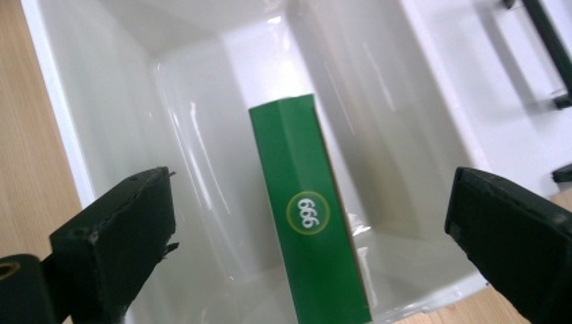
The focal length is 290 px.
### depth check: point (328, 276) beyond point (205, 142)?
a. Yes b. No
b

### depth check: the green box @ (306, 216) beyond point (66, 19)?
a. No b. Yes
a

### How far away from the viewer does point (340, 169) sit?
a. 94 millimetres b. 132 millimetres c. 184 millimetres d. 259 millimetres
d

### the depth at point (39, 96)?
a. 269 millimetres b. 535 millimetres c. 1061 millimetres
a

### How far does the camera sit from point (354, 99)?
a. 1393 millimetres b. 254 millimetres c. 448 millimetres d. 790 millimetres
b

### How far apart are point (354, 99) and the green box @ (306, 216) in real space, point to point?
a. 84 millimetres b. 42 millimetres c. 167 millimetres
c

